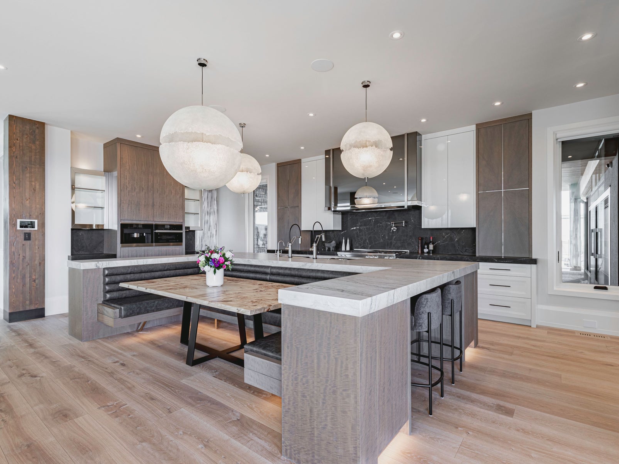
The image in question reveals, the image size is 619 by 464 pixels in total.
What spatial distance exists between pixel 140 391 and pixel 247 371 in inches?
39.1

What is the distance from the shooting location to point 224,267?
9.34 ft

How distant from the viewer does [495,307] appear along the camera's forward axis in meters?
4.35

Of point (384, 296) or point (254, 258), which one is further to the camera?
point (254, 258)

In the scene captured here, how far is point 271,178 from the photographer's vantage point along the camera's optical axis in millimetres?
7471

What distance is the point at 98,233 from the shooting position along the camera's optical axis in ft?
18.8

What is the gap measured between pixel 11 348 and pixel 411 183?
5278mm

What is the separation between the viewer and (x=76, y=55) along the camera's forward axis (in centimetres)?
296

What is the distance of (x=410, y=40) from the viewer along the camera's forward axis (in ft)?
8.86

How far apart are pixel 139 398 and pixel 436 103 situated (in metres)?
4.22

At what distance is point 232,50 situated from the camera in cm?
286

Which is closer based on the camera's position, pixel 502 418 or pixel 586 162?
pixel 502 418

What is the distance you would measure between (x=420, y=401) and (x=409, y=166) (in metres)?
3.69

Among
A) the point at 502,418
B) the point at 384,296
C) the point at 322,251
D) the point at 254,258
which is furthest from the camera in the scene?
the point at 322,251

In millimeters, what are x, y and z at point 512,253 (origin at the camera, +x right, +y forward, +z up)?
(2734, 4414, -294)

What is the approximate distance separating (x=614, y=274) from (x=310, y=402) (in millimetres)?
4253

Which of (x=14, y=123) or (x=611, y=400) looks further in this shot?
(x=14, y=123)

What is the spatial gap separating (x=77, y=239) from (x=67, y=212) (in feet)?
2.01

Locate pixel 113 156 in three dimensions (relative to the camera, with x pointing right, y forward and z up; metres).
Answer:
(-3.31, 5.56, 1.29)

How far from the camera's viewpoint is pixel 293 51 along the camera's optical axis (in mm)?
2885

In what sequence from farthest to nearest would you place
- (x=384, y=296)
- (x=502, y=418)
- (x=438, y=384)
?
1. (x=438, y=384)
2. (x=502, y=418)
3. (x=384, y=296)

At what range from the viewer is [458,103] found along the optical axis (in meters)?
3.98

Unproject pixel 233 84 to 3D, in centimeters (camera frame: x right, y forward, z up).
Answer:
(-81, 352, 158)
